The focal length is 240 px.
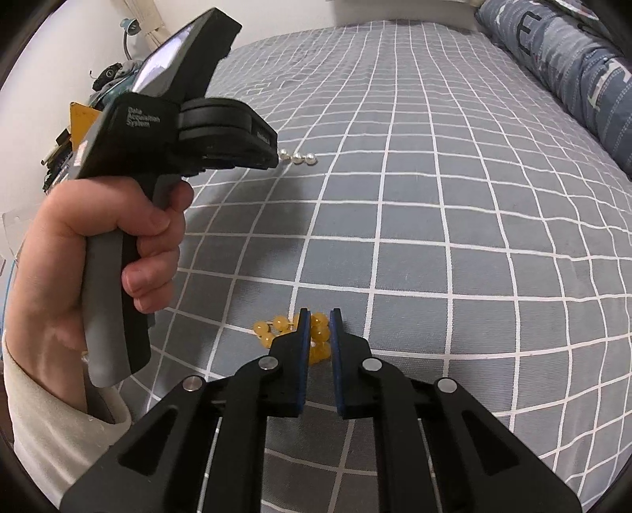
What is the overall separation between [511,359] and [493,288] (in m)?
0.05

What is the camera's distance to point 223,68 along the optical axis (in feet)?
2.29

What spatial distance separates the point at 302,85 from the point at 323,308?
0.47 metres

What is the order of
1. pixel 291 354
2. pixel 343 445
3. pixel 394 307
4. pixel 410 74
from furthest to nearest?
pixel 410 74 → pixel 394 307 → pixel 343 445 → pixel 291 354

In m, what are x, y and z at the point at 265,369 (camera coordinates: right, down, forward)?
(-0.018, 0.036, 0.071)

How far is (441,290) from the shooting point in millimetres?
139

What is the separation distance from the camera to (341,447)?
104 mm

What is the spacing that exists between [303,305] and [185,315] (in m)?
0.10

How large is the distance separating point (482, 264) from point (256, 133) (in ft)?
0.54

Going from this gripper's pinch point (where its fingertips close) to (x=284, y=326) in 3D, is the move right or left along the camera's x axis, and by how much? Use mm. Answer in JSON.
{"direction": "left", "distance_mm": 23}

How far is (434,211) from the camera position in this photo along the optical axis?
17.0 cm

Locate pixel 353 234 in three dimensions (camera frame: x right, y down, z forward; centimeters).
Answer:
(2.2, -1.6, 17.3)

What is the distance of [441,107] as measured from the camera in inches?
10.67

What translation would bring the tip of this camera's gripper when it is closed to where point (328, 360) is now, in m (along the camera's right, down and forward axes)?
(0.002, 0.024, 0.004)

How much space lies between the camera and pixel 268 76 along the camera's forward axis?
0.52m

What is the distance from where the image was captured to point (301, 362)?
78 millimetres

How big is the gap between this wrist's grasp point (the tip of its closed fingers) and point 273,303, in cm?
4.6

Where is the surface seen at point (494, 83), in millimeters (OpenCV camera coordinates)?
(369, -375, 320)

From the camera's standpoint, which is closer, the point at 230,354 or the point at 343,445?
the point at 343,445

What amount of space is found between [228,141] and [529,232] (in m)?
0.22

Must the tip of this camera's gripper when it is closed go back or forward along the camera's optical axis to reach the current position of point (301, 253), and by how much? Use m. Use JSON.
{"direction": "forward", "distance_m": 0.045}

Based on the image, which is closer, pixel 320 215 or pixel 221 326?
pixel 221 326

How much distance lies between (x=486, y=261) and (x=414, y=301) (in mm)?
61

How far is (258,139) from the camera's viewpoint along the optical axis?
12.2 centimetres

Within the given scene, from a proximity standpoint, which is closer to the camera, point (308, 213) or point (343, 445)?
point (343, 445)

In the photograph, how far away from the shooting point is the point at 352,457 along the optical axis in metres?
0.10

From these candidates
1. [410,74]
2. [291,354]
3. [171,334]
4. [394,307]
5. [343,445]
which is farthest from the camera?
[410,74]
